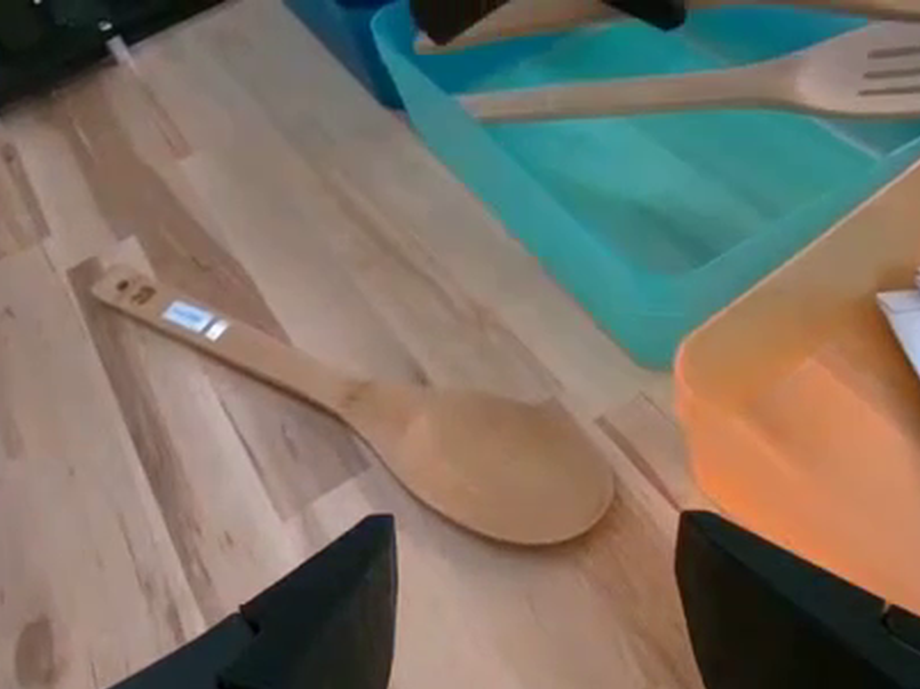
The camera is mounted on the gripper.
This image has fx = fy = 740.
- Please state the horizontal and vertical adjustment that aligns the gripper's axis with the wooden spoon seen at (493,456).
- Move 0.5 centimetres left and 6.7 centimetres down.
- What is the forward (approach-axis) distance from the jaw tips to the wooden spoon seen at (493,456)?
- I'd say 18.3 centimetres.
